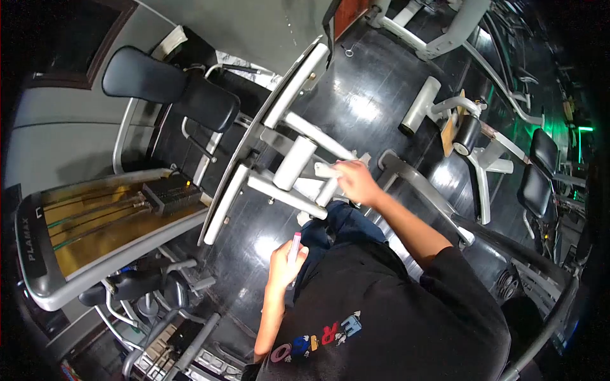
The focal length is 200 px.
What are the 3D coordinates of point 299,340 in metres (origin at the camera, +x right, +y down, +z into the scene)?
(-0.005, 0.208, 0.235)

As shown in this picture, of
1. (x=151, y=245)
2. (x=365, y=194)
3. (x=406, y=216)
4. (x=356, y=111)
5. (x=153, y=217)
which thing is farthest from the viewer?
(x=356, y=111)

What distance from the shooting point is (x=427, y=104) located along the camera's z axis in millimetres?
1014

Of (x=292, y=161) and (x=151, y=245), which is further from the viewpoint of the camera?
(x=151, y=245)

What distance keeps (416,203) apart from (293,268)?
1.098 metres

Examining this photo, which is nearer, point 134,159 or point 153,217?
point 153,217

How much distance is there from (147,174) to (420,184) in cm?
192.7

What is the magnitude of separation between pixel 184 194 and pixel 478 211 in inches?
90.14

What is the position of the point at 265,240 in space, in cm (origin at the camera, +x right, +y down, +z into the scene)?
(-28.9, 30.8, 145.3)

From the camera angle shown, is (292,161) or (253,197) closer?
(292,161)

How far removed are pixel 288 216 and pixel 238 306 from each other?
1.114 m

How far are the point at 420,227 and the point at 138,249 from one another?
111.1 cm

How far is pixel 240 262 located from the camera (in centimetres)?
152.7

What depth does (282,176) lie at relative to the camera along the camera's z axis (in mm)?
512

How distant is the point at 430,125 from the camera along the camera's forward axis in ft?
3.490

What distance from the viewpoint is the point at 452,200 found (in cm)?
124.2

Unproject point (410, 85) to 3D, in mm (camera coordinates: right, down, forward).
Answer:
(751, -805, 1039)

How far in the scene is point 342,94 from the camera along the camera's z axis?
116.0 cm

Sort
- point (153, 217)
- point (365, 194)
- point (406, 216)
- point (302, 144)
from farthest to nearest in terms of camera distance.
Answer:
point (153, 217), point (302, 144), point (365, 194), point (406, 216)

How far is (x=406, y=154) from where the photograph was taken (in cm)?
119.6

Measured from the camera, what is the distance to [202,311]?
168.3cm

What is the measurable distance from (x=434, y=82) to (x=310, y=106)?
0.952 metres

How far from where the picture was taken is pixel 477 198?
1.120 meters
